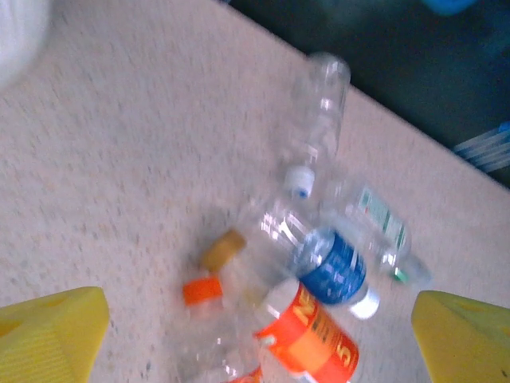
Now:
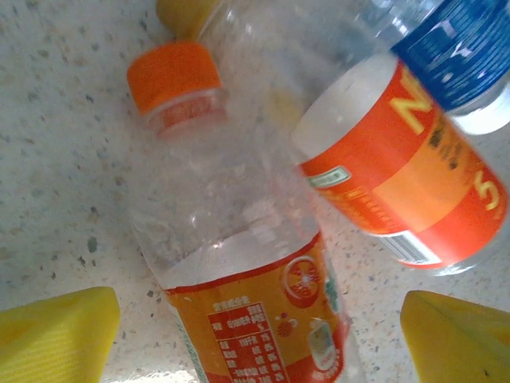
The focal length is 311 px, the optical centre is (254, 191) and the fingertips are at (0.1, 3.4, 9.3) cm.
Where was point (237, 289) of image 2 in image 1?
out of view
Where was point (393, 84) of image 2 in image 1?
[296, 298]
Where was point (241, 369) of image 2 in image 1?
out of view
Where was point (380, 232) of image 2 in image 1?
[294, 371]
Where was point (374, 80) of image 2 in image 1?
[287, 295]
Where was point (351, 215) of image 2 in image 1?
[280, 361]
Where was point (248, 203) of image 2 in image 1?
[227, 351]
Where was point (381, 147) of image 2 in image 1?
[289, 328]
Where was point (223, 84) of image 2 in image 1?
[223, 292]
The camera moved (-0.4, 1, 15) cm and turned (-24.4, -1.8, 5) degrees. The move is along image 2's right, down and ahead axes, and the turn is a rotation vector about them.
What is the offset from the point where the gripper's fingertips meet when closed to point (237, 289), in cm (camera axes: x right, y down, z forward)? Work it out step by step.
Match in image 1: out of view, so can't triangulate
Estimated depth ≈ 8.4 cm
Right of the camera = (x - centre x) × depth / focal length = (237 - 254) × 8.4 / 311 = -0.5 cm
Down from the camera = (y - centre y) × depth / focal length = (289 - 191) × 8.4 / 311 = 2.6 cm
From the fingertips = (right, down, depth) - fingertips = (-0.5, 2.6, 8.4) - (0.1, 3.4, 9.3) = (-0.6, -0.8, -0.9) cm
Between the fingers? maybe
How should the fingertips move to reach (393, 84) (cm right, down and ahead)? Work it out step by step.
Match in image 1: (296, 298)
Lens distortion: small
Corrected for the turn = (296, 298) rotated by (24.4, 1.8, -5) degrees = (307, 158)
Shift in x = 307 - 393 = -86 px
Pixels from centre = 307 - 254 = 53 px
Depth = (focal length × move right - pixels from centre × move ahead) / shift = (311 × (-0.4) - 53 × 15) / (-86) = (-124.4 - 795) / (-86) = -919.4 / (-86) = 10.7 cm
Right of the camera = (x - centre x) × depth / focal length = (393 - 254) × 10.7 / 311 = 4.8 cm
Down from the camera = (y - centre y) × depth / focal length = (84 - 191) × 10.7 / 311 = -3.7 cm
From the fingertips = (right, down, depth) - fingertips = (4.8, -3.7, 10.7) - (0.1, 3.4, 9.3) = (4.7, -7.1, 1.4) cm
Between the fingers? no
